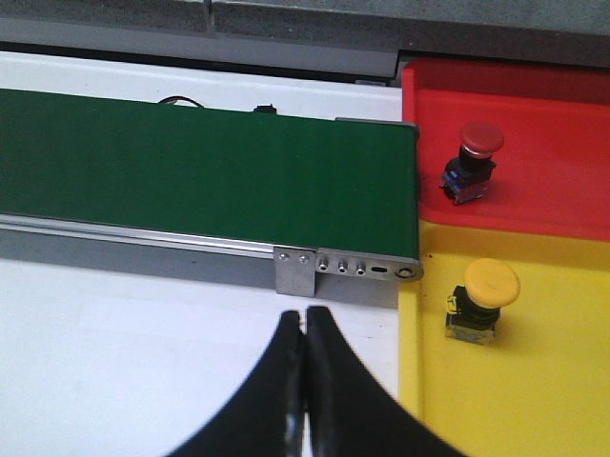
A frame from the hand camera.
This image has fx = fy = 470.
Operator: Quick check: width of the red button at (481,137) in cm? Answer in JSON.
Robot: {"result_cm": 3.5}
Operator: Width of the yellow button at (490,281) please. Report lengths in cm. Answer in JSON.
Robot: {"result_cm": 3.6}
Operator: distance camera the yellow button at (490,281)
Report lengths in cm. Answer in JSON.
Robot: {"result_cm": 32.9}
